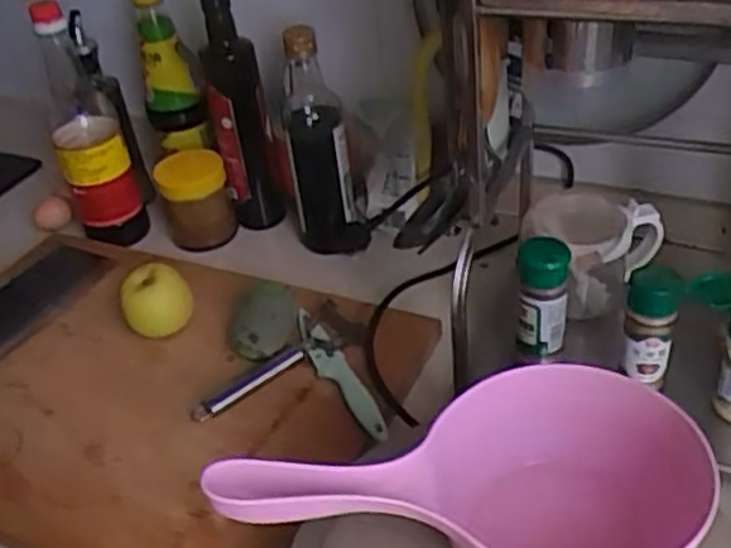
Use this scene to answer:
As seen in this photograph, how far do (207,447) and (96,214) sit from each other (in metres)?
0.460

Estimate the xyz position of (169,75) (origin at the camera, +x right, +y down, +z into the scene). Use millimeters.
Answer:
(-230, -234, 967)

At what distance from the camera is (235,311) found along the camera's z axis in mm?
798

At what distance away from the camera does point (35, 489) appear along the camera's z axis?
2.217 ft

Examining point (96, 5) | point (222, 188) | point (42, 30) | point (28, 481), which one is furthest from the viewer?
point (96, 5)

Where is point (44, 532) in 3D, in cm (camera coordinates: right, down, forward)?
(-25.1, 20.2, 64.8)

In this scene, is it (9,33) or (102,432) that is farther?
(9,33)

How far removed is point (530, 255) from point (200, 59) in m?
0.470

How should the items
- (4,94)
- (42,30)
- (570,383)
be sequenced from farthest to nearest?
(4,94) → (42,30) → (570,383)

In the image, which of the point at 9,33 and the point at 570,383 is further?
the point at 9,33

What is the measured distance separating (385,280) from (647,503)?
1.653 feet

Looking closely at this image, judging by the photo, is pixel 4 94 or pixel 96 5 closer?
pixel 96 5

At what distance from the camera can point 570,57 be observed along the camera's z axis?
1.870 feet

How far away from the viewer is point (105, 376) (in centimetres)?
77.5

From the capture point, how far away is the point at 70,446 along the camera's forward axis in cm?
70.4

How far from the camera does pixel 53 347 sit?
82.9 cm

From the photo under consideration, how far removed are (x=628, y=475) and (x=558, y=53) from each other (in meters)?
0.283

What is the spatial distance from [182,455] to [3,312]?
0.334 metres

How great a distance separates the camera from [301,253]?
0.978 metres

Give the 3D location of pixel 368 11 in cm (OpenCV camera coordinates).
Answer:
(0.3, -29.5, 92.5)

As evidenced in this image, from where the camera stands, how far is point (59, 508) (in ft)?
2.154

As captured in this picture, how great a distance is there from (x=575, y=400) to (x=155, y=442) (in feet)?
1.179

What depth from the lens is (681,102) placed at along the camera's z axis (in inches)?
30.37
